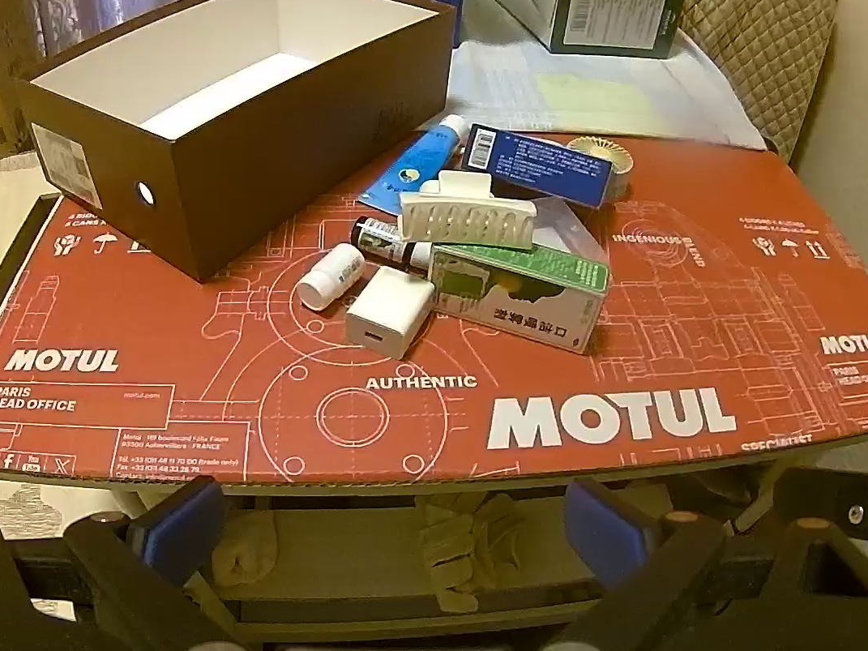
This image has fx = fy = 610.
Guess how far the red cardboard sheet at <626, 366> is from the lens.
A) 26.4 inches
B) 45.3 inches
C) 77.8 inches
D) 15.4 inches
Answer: D
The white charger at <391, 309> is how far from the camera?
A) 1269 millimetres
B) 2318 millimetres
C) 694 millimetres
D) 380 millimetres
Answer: D
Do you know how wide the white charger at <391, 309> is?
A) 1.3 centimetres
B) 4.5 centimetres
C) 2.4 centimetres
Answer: B
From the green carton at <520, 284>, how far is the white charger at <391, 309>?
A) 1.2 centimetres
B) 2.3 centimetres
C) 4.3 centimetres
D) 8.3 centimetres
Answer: D
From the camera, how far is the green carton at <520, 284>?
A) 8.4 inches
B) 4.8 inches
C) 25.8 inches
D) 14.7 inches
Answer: D
